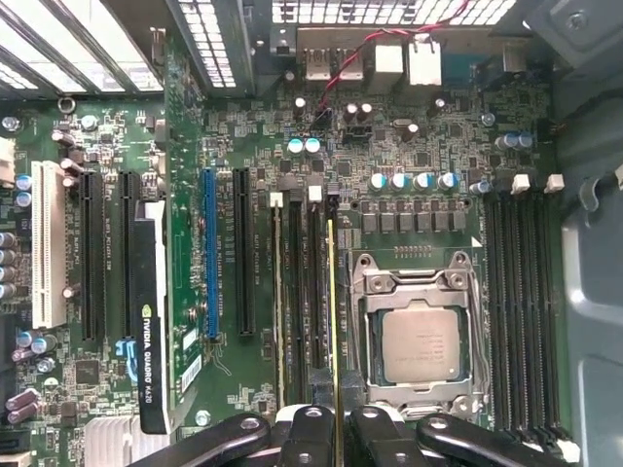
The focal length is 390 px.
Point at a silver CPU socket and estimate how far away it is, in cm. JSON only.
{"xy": [421, 341], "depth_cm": 21.3}
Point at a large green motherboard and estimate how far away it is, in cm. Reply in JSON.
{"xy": [420, 156], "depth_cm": 22.4}
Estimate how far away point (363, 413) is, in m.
0.108
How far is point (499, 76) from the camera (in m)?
0.212
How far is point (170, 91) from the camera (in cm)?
14.9
